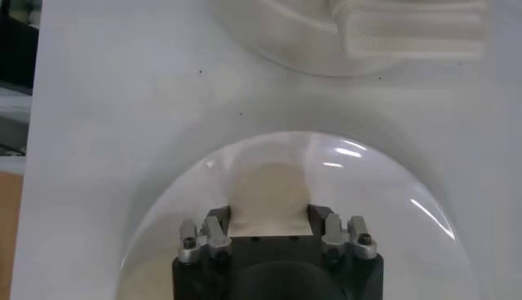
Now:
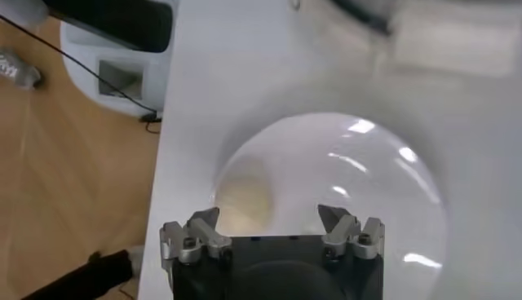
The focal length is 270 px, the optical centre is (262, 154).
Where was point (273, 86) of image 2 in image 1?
[196, 105]
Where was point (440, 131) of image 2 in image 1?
[427, 136]
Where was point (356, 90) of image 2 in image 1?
[313, 97]
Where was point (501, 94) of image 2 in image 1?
[483, 81]
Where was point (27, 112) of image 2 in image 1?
out of view
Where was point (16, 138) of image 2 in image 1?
out of view
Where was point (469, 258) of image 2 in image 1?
out of view
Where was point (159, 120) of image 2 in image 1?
hidden
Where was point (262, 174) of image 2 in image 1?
hidden
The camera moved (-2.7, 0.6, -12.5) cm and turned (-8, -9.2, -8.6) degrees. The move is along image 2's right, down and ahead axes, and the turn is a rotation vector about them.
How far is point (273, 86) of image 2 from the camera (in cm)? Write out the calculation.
Match in image 1: (196, 105)
Lens distortion: small
With the camera's turn undone = (196, 105) rotated by (8, 9.2, 8.6) degrees = (250, 60)
Parallax in y = 60 - 86 = -26 px
Pixels from centre = 60 - 154 = -94 px
Depth = (focal length * move down - pixels from centre * move ahead) / parallax = (270 * 0.6 - (-94) * (-12.5)) / (-26) = (162 - 1175) / (-26) = -1013 / (-26) = 39.0 cm
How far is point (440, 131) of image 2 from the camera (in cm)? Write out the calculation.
Match in image 1: (427, 136)
Lens distortion: small
With the camera's turn undone = (427, 136) rotated by (8, 9.2, 8.6) degrees = (501, 125)
Parallax in x = 501 - 440 = 61 px
Pixels from centre = 501 - 262 = 239 px
Depth = (focal length * move right - pixels from centre * move ahead) / parallax = (270 * (-2.7) - 239 * (-12.5)) / 61 = (-729 - (-2987.5)) / 61 = 2258.5 / 61 = 37.0 cm
